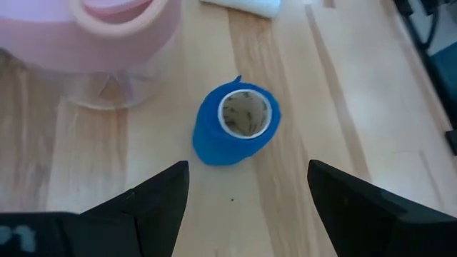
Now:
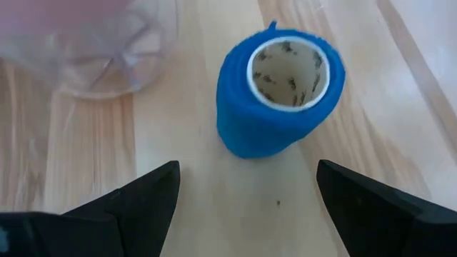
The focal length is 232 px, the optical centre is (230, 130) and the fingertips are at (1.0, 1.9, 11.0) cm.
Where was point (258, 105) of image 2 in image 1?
[223, 133]
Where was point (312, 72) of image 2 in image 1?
[261, 112]
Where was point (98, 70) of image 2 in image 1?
[101, 86]
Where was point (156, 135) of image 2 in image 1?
[145, 142]
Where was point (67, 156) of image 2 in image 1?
[70, 153]
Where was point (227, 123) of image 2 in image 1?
[201, 140]
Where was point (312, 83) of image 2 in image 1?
[260, 120]
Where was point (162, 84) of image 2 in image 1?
[152, 103]
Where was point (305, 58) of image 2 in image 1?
[257, 103]
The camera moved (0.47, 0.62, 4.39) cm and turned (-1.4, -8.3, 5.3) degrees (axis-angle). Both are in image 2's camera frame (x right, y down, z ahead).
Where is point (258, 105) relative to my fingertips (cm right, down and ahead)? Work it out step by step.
In image 1: (223, 133)
Lens distortion: small
Corrected for the turn = (223, 133) rotated by (1.4, 8.3, -5.3) degrees = (257, 126)
Parallax in y = 126 - 105 = 21 px
Pixels from centre = 126 - 130 = -4 px
Depth = (focal length · move down - pixels from centre · move ahead) / parallax = (232 · 0.62 - (-4) · 4.39) / 21 = (143.84 - (-17.56)) / 21 = 161.4 / 21 = 7.7 cm
Right of the camera = (x - centre x) · depth / focal length = (258 - 230) · 7.7 / 232 = 0.9 cm
Down from the camera = (y - centre y) · depth / focal length = (105 - 130) · 7.7 / 232 = -0.8 cm
Offset = (right, down, depth) - fingertips = (0.9, -0.8, 7.7) - (1.0, 1.9, 11.0) = (-0.1, -2.7, -3.3) cm
Would closing now pinch that exact spot? no
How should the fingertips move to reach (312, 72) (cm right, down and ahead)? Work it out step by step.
In image 1: (261, 112)
Lens distortion: small
Corrected for the turn = (261, 112) rotated by (1.4, 8.3, -5.3) degrees = (294, 101)
Parallax in y = 101 - 72 = 29 px
Pixels from centre = 101 - 130 = -29 px
Depth = (focal length · move down - pixels from centre · move ahead) / parallax = (232 · 0.62 - (-29) · 4.39) / 29 = (143.84 - (-127.31)) / 29 = 271.15 / 29 = 9.3 cm
Right of the camera = (x - centre x) · depth / focal length = (312 - 230) · 9.3 / 232 = 3.3 cm
Down from the camera = (y - centre y) · depth / focal length = (72 - 130) · 9.3 / 232 = -2.3 cm
Offset = (right, down, depth) - fingertips = (3.3, -2.3, 9.3) - (1.0, 1.9, 11.0) = (2.3, -4.2, -1.7) cm
Would closing now pinch that exact spot? no
